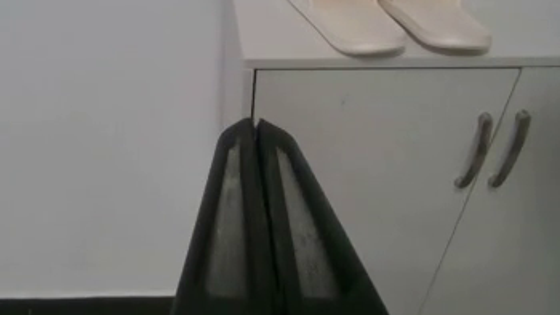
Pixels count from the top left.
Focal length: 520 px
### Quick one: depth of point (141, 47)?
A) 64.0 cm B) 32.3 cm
A

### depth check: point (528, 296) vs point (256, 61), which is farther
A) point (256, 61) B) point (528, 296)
B

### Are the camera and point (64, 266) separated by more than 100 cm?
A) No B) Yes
A

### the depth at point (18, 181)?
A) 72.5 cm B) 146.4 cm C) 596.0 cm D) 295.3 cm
A

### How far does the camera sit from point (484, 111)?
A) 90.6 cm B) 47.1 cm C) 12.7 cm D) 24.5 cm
B

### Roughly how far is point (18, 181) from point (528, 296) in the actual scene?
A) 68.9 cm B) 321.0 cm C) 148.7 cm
A

